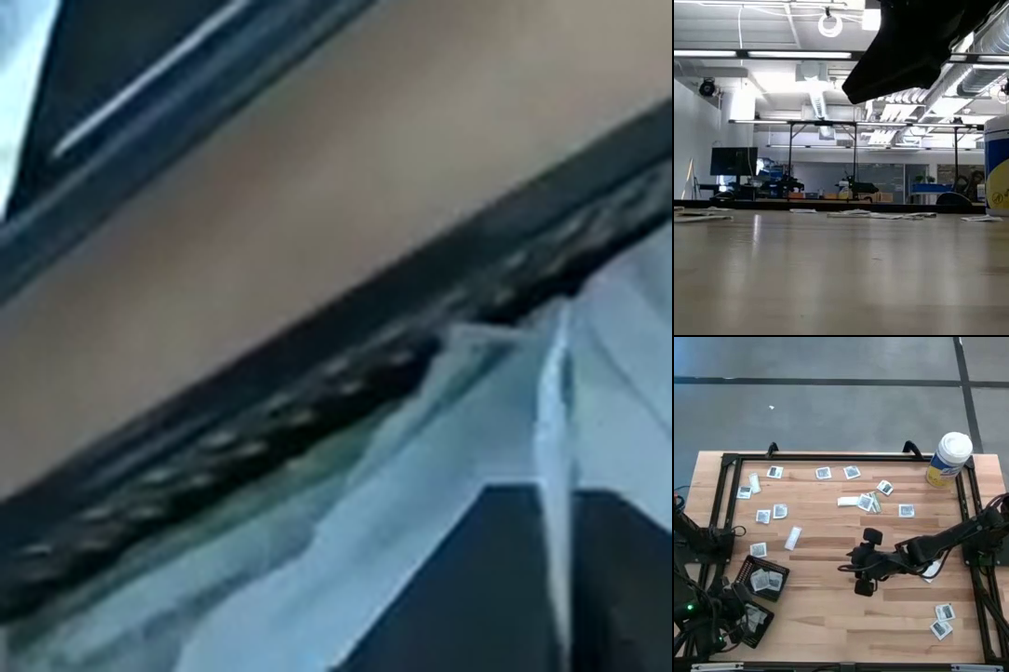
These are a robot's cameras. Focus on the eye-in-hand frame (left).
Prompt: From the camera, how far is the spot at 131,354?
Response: 190 mm

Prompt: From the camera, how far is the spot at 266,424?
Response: 154 mm

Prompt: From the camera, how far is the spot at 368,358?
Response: 150 mm

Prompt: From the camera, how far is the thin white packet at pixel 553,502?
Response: 101 mm

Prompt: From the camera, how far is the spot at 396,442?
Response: 179 mm

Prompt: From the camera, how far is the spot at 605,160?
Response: 137 mm

